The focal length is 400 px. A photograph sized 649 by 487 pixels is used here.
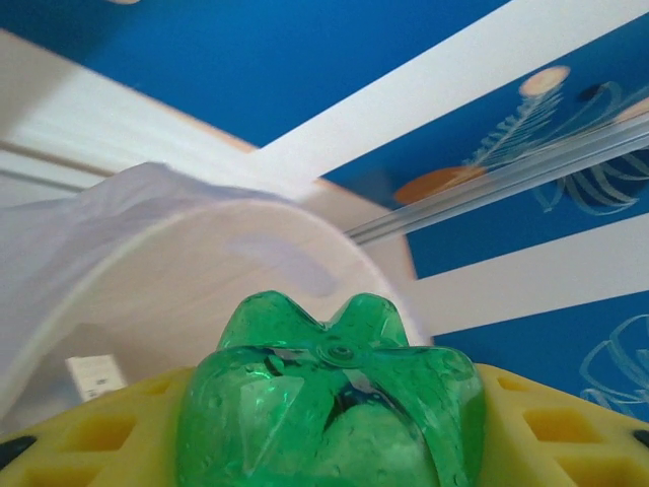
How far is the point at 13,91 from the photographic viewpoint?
32.7 cm

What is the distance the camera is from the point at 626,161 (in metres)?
0.618

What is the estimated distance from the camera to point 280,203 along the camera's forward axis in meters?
0.184

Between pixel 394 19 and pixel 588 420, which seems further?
pixel 394 19

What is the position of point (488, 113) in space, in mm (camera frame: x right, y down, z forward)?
(209, -166, 508)

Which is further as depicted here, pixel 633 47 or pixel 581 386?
pixel 581 386

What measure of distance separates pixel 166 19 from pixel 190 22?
0.017m

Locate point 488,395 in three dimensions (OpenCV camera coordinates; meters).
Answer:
(0.032, 0.030, 0.077)

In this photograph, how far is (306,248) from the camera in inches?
10.04

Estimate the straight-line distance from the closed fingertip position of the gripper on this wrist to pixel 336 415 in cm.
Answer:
2.8

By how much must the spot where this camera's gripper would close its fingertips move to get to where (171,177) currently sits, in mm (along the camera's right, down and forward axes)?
(-61, -60, 61)

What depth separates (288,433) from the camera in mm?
65

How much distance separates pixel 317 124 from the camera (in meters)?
0.461

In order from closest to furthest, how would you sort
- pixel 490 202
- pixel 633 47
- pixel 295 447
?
pixel 295 447 < pixel 633 47 < pixel 490 202

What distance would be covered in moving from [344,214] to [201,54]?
462 millimetres

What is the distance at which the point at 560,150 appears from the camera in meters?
0.641

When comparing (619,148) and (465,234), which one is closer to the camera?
(619,148)

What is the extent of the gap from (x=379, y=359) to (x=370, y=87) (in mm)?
391

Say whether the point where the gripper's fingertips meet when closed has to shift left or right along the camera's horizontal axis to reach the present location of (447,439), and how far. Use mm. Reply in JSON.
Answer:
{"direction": "right", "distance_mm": 19}

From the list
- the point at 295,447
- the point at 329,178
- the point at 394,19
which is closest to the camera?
the point at 295,447

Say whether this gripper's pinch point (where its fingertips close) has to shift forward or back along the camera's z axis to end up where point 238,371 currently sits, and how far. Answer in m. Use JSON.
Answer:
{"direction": "back", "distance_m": 0.026}

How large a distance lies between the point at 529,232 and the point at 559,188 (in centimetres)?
8.7

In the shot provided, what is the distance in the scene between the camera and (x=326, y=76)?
0.388 metres

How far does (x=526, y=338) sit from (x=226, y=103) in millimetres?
595

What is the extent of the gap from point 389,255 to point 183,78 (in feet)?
1.859

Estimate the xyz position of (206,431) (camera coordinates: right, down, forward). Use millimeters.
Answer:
(-19, 31, 64)

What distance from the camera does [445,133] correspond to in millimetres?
539
